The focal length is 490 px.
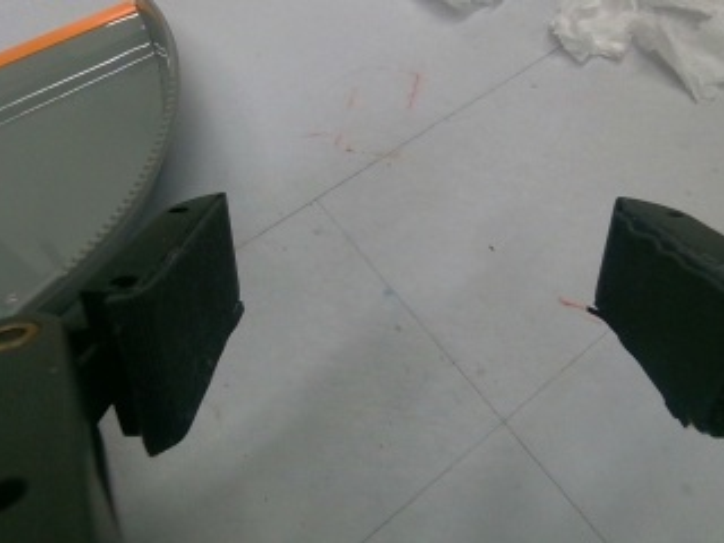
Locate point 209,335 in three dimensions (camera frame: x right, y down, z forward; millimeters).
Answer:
(-28, 12, 93)

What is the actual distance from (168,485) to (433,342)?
8.1 centimetres

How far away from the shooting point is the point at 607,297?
100 millimetres

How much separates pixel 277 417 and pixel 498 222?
0.301 ft

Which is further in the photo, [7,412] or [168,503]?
[168,503]

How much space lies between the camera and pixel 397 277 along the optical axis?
0.507 feet

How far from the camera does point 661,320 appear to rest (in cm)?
8.3

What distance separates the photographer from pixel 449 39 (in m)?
0.199

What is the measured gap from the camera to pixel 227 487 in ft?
0.430

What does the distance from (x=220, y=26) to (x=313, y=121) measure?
0.070 meters

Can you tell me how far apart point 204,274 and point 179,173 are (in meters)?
0.102

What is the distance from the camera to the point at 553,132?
174 millimetres

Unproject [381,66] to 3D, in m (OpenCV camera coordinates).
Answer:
(0.008, -0.082, 0.196)

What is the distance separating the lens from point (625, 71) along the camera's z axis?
0.601 ft

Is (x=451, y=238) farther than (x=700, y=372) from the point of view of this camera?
Yes

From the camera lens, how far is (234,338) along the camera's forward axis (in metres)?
0.150

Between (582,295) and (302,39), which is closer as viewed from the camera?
(582,295)

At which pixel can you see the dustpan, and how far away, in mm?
(12,170), 186 mm
